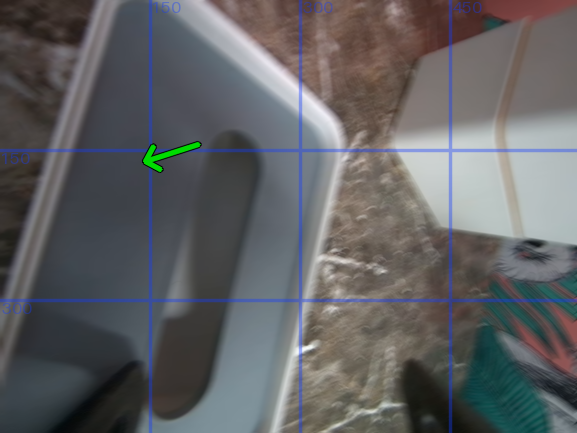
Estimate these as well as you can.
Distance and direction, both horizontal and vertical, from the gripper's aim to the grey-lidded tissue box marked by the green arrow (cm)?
left: 4.5 centimeters; up: 6.5 centimeters
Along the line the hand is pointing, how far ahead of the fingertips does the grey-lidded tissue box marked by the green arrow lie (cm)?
around 3.1 centimeters
